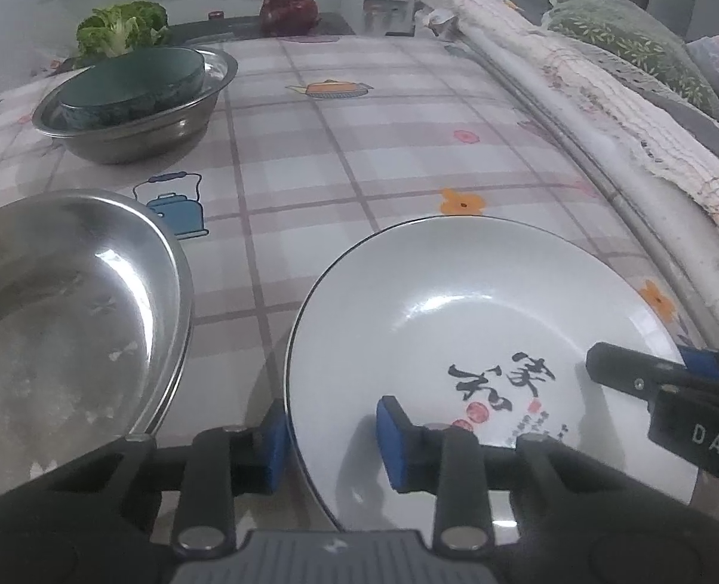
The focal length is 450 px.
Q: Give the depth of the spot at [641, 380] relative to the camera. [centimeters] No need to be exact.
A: 15 centimeters
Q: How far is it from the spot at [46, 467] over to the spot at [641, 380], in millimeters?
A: 249 millimeters
